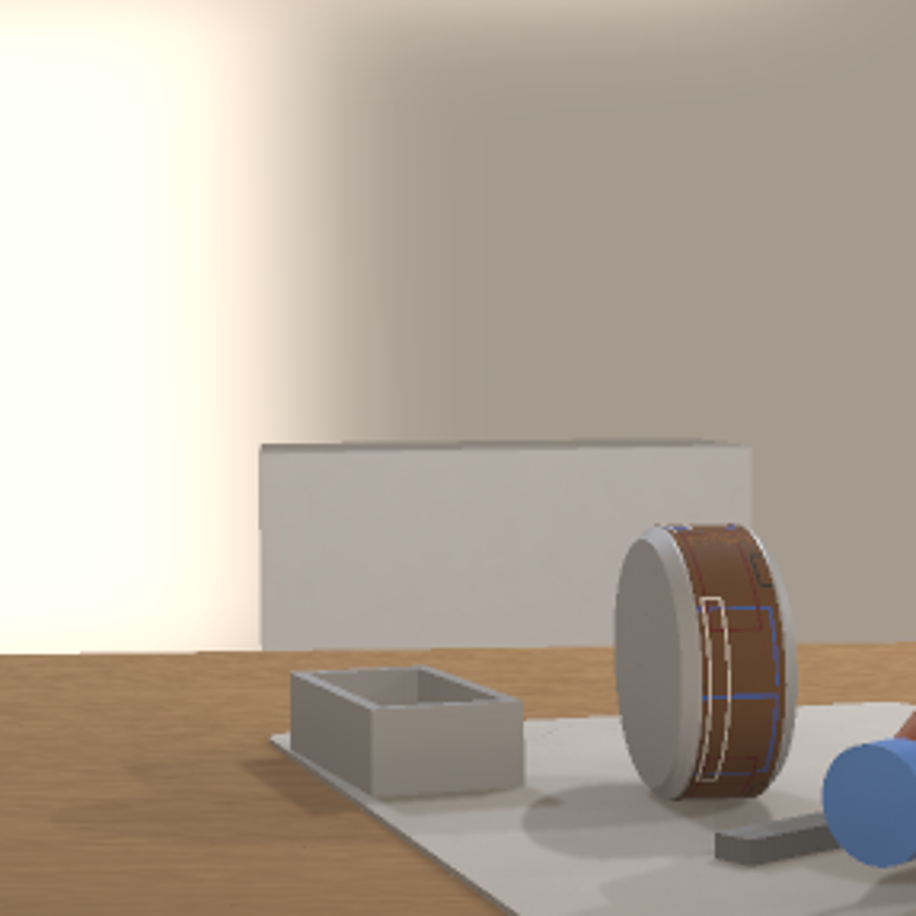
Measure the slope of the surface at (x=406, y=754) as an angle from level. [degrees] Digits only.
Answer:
90
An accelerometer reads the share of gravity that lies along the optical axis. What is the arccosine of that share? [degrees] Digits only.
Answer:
88
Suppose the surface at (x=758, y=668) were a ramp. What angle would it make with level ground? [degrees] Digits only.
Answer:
86
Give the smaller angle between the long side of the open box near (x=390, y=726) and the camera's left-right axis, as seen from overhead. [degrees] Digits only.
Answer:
69
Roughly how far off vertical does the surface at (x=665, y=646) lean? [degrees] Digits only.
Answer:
1
